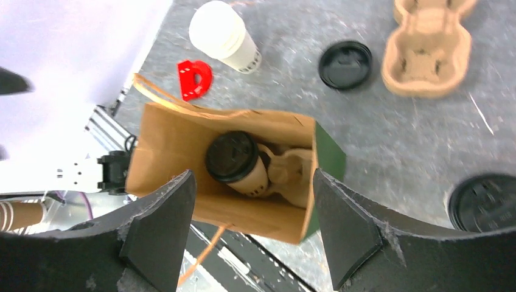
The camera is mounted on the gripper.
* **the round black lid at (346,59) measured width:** 9.1 cm.
